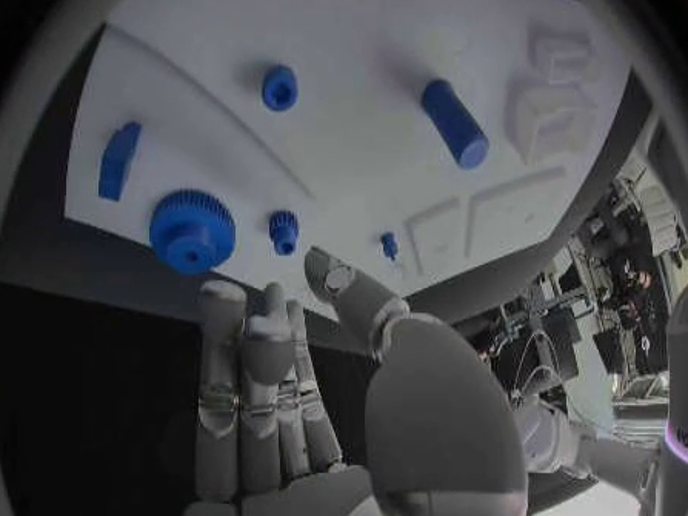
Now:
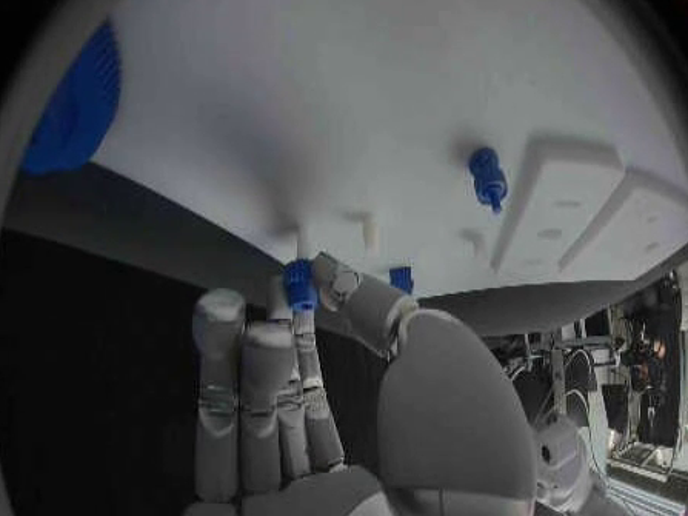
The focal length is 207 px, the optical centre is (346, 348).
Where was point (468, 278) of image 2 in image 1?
[411, 284]
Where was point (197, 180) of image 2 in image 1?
[256, 273]
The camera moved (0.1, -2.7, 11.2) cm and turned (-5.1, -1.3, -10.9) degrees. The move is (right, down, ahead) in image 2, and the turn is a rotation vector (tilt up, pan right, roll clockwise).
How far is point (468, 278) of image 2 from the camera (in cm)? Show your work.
Same point in image 1: (411, 284)
Lens distortion: too large to triangulate
Depth by eye ≈ 18.0 cm
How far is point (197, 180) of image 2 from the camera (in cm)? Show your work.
Same point in image 1: (256, 273)
Lens distortion: too large to triangulate
Depth by eye ≈ 7.1 cm
